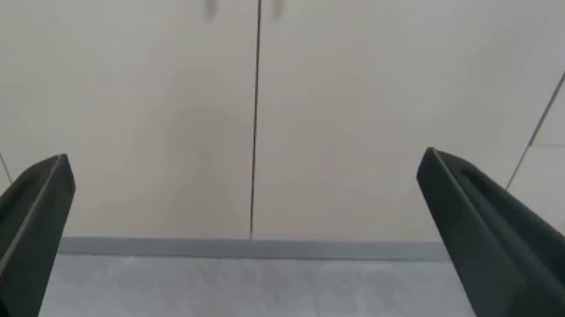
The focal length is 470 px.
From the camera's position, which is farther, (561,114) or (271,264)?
(271,264)

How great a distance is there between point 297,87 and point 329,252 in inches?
17.68

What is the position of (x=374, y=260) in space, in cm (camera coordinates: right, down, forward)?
(19.0, 21.5, 101.9)

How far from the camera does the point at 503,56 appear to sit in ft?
2.272

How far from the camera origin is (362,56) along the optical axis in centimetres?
67.1

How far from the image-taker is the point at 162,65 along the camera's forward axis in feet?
2.128

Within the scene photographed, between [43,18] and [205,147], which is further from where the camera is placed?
[205,147]

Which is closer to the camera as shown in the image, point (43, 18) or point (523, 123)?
point (43, 18)

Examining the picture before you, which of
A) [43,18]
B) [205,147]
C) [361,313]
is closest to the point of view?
[43,18]

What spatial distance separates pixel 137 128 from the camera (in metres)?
0.710

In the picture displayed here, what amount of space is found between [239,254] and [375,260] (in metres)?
0.286

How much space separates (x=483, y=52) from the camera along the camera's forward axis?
0.686 meters

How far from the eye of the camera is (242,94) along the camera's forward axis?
692 millimetres

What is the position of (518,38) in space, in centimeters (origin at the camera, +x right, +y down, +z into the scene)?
(30.6, -15.7, 67.8)

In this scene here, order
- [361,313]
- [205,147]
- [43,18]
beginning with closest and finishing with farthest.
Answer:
[43,18] < [205,147] < [361,313]

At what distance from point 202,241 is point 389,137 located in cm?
41.9

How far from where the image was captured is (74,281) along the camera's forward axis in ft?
2.964

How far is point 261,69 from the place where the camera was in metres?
0.669

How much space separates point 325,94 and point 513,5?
255 millimetres

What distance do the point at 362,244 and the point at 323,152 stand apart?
31.3 centimetres

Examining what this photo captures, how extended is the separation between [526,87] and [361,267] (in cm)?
46.7

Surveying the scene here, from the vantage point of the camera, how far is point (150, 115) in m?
0.698

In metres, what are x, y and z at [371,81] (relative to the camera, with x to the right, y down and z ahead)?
(0.122, -0.108, 0.697)
